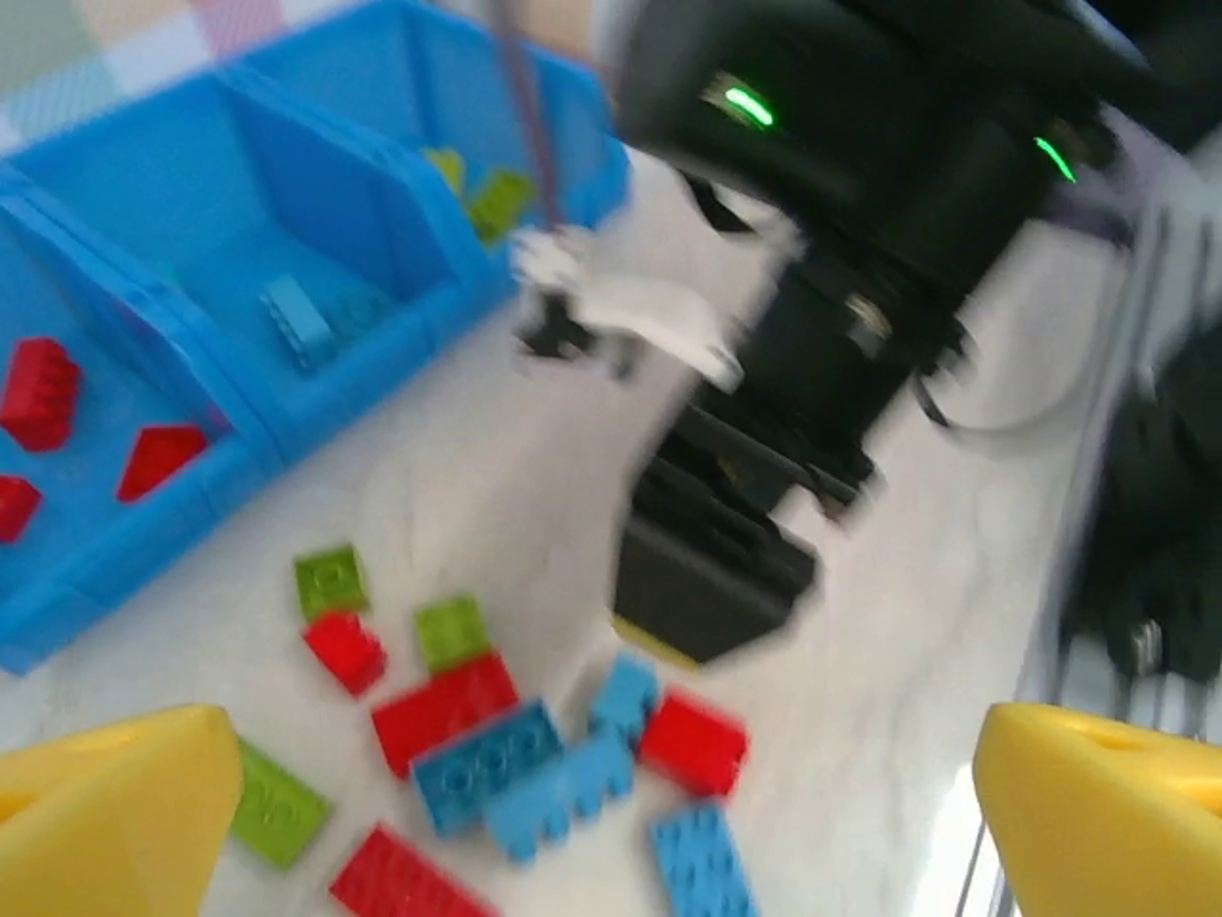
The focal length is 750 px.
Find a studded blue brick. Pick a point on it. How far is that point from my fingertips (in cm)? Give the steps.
Where the fingertips would meet: pixel (606, 744), depth ≈ 9.3 cm
Studded blue brick: pixel (499, 755), depth ≈ 32.5 cm
Forward = object depth - fingertip depth = 32.5 - 9.3 = 23.2 cm
Right of the fingertips ≈ -4.5 cm
Down from the fingertips ≈ 9.3 cm
Straight-line distance = √(forward² + right² + down²) = √(23.2² + (-4.5)² + 9.3²) = 25.4 cm
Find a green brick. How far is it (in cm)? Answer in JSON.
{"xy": [281, 816], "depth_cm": 31.7}
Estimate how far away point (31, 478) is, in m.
0.426
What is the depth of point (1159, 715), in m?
0.357
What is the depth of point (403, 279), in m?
0.490
